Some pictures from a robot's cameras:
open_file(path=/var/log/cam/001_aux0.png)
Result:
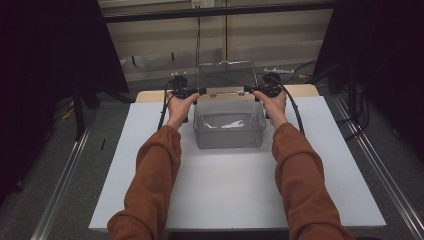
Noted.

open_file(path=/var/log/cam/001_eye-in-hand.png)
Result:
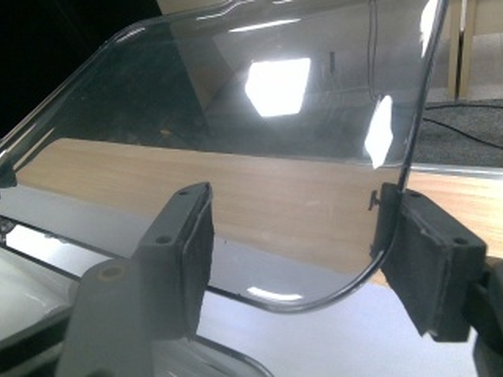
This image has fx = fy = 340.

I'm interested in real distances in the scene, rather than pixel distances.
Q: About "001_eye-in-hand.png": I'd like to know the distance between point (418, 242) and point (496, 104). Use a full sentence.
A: Between point (418, 242) and point (496, 104), the distance is 137.2 centimeters.
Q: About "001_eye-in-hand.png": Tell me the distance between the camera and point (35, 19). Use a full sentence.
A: The image puts point (35, 19) at a depth of 114.2 centimeters.
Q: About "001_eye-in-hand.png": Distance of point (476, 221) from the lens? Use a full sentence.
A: The image puts point (476, 221) at a depth of 20.1 centimeters.
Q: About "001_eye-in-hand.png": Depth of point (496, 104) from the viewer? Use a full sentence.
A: From the lens, point (496, 104) is about 113.8 centimeters away.
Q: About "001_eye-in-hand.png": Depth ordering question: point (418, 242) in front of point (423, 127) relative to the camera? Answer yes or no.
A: Yes.
